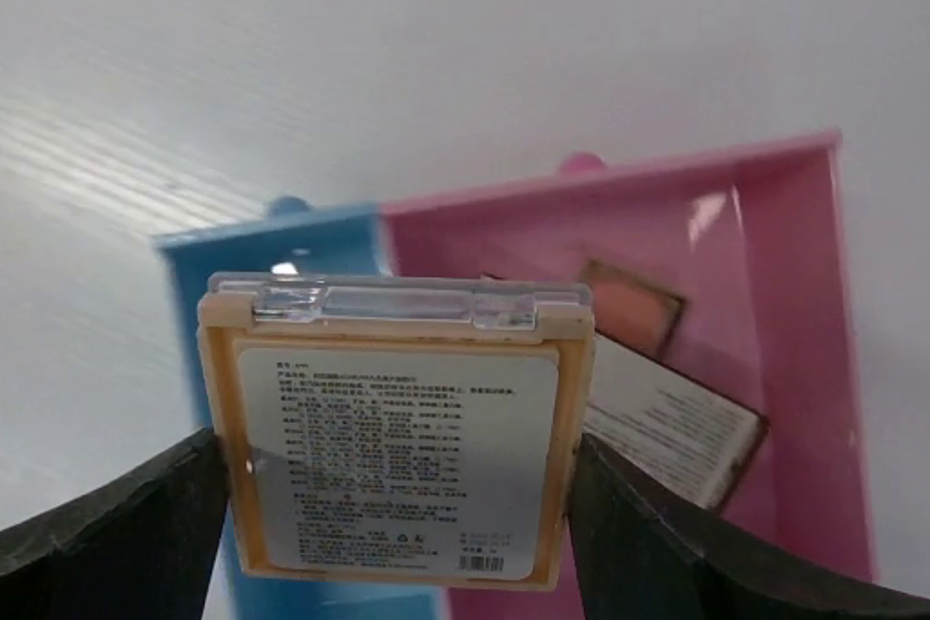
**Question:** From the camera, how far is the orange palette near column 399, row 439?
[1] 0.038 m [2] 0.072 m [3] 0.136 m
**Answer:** 3

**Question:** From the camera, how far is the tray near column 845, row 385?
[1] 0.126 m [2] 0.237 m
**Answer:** 2

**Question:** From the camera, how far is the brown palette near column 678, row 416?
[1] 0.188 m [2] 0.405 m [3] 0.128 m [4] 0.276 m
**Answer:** 4

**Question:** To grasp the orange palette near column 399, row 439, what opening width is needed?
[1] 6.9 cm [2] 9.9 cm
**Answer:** 1

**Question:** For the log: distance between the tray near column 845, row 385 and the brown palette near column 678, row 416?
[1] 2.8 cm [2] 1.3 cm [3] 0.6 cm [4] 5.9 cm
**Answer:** 4

